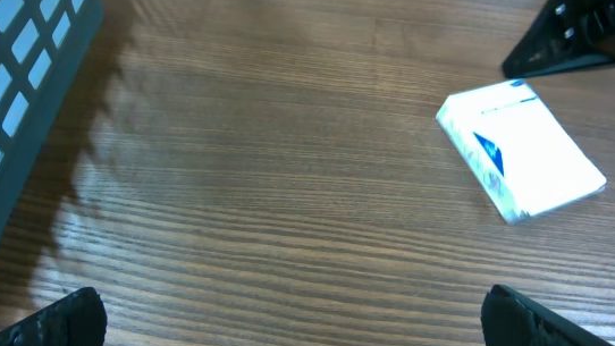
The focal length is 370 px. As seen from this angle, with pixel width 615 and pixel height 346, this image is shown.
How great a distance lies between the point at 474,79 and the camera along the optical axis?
0.347m

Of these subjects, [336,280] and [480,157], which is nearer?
[336,280]

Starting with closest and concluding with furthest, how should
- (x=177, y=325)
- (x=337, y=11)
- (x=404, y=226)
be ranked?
(x=177, y=325), (x=404, y=226), (x=337, y=11)

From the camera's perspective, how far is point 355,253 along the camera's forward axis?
0.823ft

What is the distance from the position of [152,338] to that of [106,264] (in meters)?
0.056

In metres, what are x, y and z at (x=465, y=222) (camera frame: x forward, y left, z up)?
(0.272, -0.116, -0.037)

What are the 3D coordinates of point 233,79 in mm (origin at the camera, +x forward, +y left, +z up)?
(310, 63, 79)

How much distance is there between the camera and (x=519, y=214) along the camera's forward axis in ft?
0.866

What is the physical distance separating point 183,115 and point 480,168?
0.769ft

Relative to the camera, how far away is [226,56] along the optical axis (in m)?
0.323

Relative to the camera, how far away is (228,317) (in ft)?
0.727

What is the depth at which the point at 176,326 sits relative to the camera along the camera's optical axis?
21.5 cm

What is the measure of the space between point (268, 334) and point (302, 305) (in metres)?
0.027

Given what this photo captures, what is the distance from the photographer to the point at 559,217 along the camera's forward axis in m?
0.286

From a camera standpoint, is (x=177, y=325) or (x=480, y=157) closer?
(x=177, y=325)

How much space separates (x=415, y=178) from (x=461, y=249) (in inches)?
2.38

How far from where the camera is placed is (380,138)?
300 millimetres

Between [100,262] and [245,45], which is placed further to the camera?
[245,45]

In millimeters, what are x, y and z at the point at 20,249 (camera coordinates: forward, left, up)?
(224, 181, -48)

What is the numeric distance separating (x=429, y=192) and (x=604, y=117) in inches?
7.94

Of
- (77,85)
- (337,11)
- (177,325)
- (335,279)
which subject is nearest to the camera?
(177,325)

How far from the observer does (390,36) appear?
0.361 m

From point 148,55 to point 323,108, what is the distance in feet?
0.518
